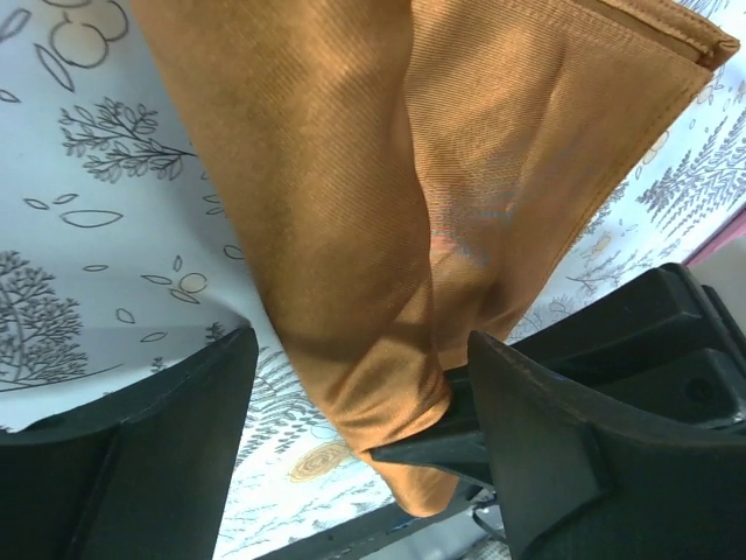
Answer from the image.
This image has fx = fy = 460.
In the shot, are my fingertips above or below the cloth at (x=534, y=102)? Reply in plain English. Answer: The fingertips appear below the cloth at (x=534, y=102) in the shot.
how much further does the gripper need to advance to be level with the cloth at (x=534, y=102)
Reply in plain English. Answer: Moving straight along its axis, the tool tip reaches the level of the cloth at (x=534, y=102) after 52 mm.
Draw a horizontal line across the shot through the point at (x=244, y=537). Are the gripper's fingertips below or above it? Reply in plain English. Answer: In the shot, the gripper's fingertips are above the point at (x=244, y=537).
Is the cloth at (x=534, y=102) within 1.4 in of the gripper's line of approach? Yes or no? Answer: No.
